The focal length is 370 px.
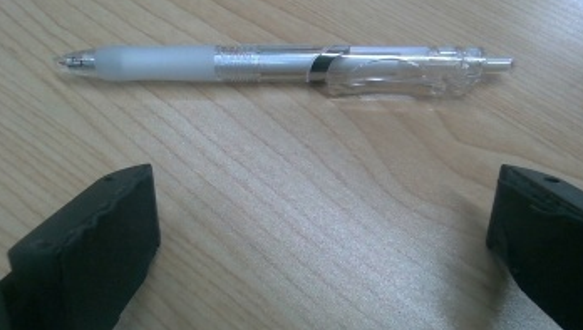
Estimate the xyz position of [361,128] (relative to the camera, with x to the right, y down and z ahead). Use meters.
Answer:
(0.022, -0.012, 0.115)

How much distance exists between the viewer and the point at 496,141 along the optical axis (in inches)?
4.43

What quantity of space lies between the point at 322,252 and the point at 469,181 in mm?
48

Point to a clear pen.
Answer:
[288, 66]

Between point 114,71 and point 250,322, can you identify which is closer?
point 250,322

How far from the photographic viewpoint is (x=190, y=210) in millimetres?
103

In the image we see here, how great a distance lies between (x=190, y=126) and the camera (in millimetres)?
116

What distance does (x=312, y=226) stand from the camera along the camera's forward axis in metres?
0.101

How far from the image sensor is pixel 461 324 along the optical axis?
0.296ft

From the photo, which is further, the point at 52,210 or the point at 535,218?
the point at 52,210

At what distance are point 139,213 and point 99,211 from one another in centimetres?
1.3

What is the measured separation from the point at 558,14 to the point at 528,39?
0.066ft

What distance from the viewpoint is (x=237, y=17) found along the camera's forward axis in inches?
5.36

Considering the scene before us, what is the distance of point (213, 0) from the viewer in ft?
0.461

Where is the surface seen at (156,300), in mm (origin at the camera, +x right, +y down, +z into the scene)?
(-34, 35, 93)

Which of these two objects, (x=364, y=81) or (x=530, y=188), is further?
(x=364, y=81)

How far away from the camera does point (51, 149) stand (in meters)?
0.112

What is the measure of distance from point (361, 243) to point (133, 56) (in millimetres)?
91
